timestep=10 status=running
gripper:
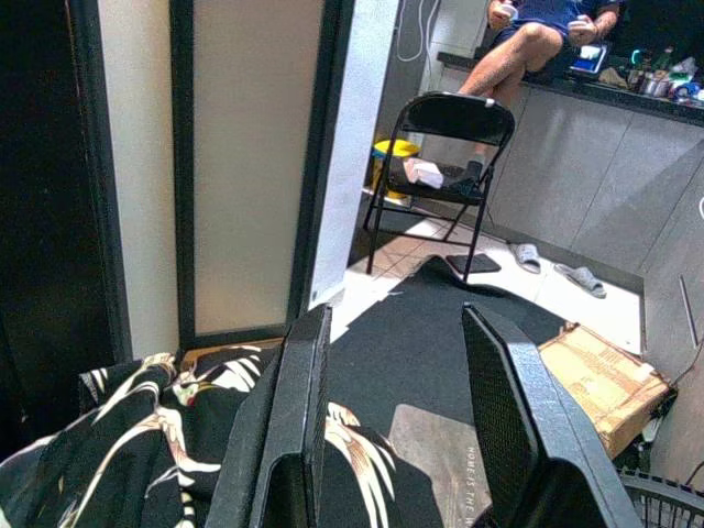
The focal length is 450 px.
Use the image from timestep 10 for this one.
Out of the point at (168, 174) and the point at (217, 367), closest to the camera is the point at (217, 367).
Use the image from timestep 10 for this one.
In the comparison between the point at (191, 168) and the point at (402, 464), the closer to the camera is the point at (402, 464).
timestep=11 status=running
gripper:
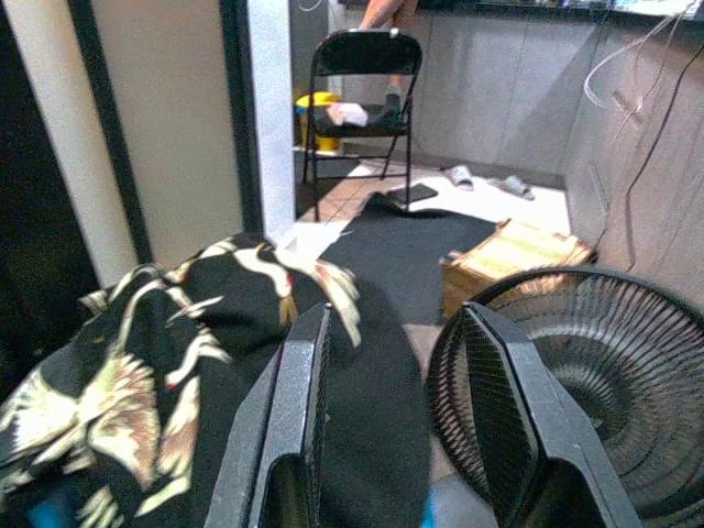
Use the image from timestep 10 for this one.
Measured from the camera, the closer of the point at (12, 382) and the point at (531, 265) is the point at (12, 382).
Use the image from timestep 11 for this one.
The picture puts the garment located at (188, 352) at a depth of 32.3cm.
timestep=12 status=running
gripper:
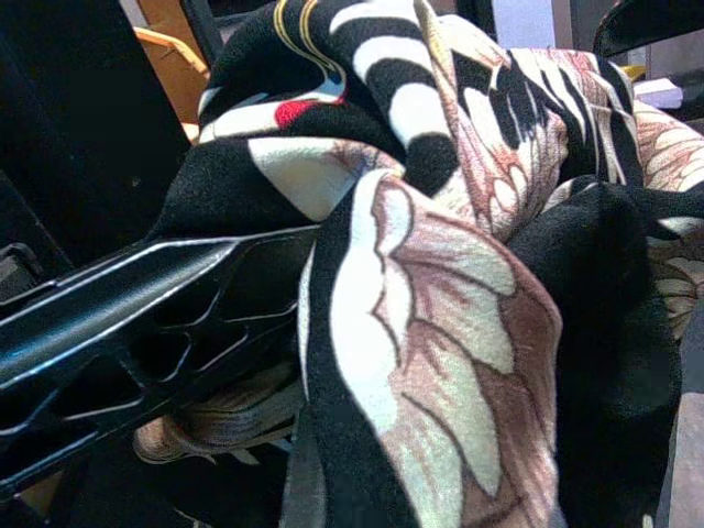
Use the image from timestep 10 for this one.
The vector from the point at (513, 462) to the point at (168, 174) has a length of 95.2cm.
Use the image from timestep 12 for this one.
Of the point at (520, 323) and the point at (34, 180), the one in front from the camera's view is the point at (520, 323).
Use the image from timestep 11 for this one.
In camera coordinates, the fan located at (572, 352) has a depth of 50.0cm.
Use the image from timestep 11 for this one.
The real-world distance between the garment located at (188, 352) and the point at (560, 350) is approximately 40.0cm.
